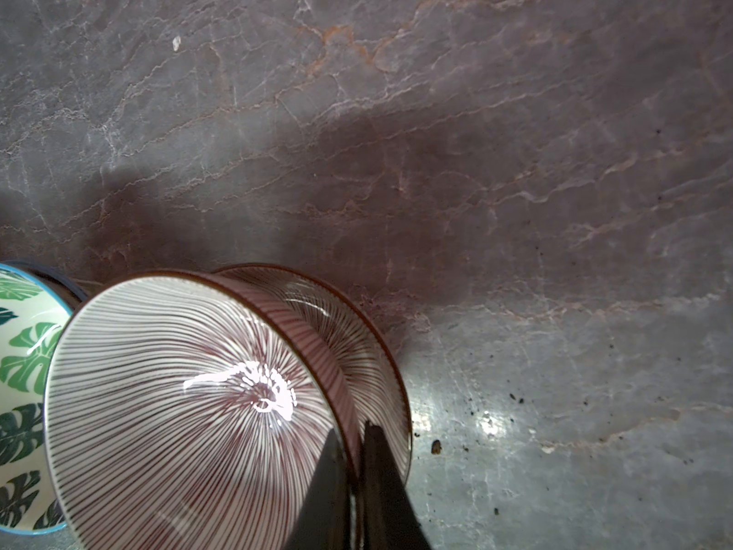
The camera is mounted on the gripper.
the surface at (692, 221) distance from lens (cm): 13.8
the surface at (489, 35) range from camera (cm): 14.4
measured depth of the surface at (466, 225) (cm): 15.4
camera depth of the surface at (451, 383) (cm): 16.3
